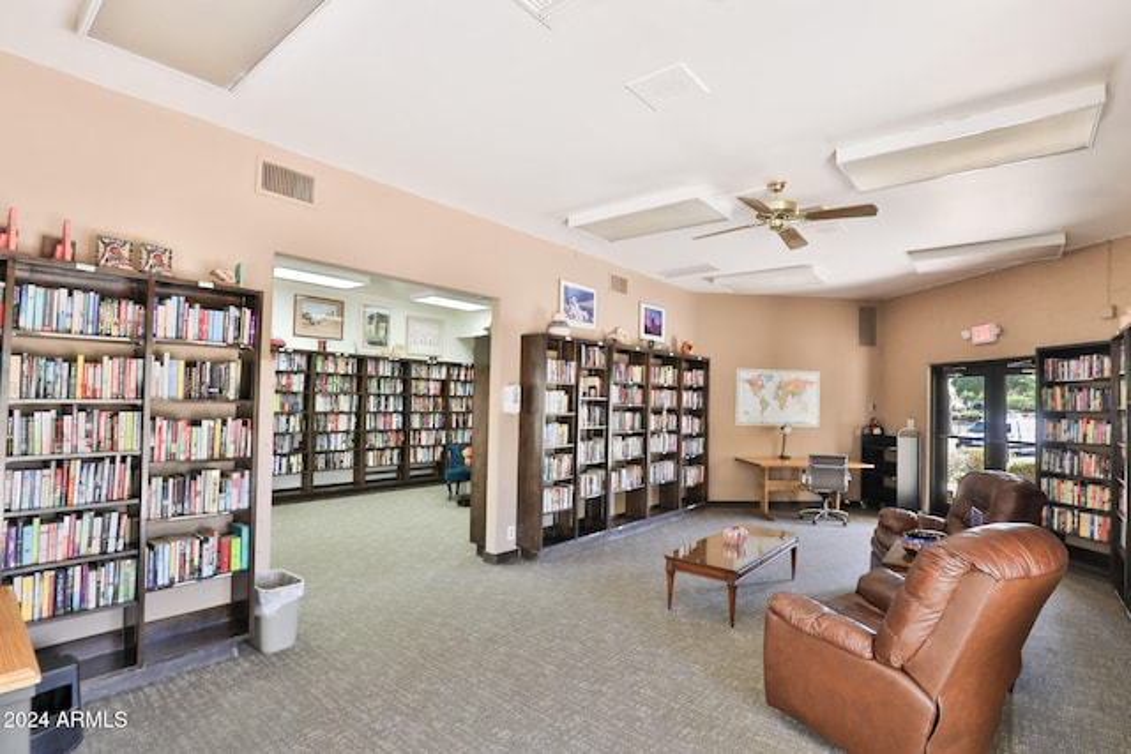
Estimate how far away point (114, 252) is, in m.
3.05
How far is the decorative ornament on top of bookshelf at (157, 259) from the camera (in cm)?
317.8
